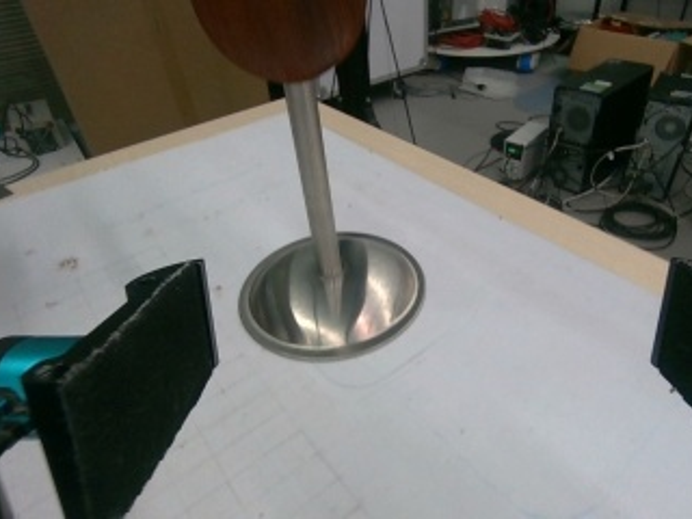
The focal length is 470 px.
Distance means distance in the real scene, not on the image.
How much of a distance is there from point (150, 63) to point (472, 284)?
1796 mm

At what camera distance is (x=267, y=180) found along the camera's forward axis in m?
0.539

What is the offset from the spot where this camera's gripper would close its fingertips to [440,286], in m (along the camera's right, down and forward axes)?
(0.057, 0.015, 0.258)

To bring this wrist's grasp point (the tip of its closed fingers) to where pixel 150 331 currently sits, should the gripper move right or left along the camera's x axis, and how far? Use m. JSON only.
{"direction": "left", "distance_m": 0.047}

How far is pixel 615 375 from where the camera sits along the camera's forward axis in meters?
0.286

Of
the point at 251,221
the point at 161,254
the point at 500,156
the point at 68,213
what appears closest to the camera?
the point at 161,254

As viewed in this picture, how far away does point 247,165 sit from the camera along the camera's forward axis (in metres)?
0.573

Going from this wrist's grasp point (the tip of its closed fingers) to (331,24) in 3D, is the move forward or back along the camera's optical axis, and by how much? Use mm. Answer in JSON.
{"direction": "forward", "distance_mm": 94}

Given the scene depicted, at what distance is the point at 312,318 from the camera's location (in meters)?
0.349

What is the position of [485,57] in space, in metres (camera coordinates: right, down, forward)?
(0.845, -1.223, 2.774)

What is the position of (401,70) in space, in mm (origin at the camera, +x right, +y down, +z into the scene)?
(311, -1056, 2599)

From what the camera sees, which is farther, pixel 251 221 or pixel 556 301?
pixel 251 221

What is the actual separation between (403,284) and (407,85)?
2577 millimetres

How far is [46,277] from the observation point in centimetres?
43.5

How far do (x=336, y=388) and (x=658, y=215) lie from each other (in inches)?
61.76

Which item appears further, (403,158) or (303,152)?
(403,158)

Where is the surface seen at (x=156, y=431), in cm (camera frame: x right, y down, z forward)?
(-2.9, 2.6, 7.4)

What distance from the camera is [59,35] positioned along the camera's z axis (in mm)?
1620

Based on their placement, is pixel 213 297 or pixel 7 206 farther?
pixel 7 206

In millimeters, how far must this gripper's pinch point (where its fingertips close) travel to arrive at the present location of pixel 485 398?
203

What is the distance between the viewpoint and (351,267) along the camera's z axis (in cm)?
38.9

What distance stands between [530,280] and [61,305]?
0.380 m

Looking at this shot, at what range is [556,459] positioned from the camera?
25.0 cm

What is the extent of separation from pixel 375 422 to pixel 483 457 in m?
0.065

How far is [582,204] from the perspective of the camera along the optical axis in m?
1.565

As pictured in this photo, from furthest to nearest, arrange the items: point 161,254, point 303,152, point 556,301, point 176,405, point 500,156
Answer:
point 500,156, point 161,254, point 556,301, point 303,152, point 176,405

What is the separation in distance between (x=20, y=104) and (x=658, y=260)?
8.457 feet
